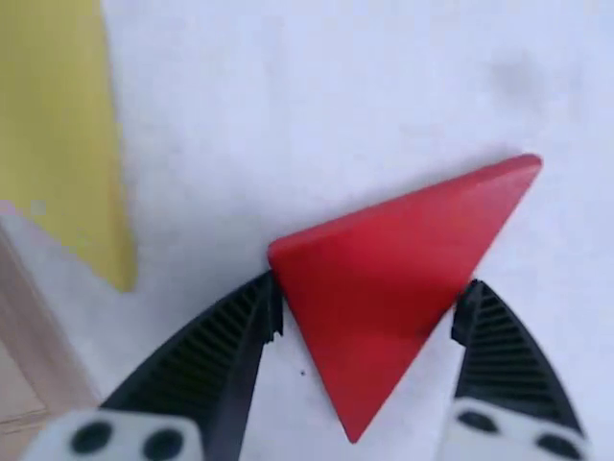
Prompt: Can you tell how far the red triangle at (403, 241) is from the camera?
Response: Close to 0.111 metres.

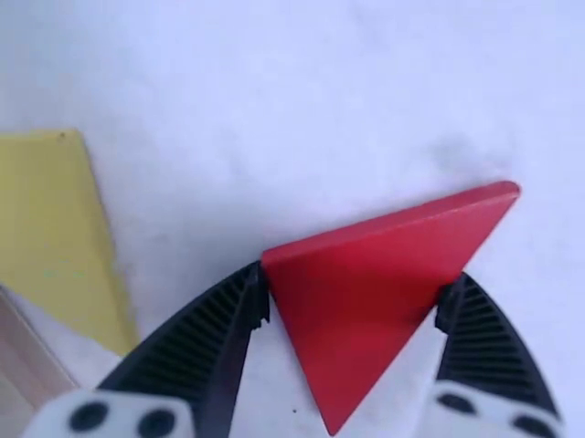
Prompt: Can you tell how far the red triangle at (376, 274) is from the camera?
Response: Close to 0.115 metres.

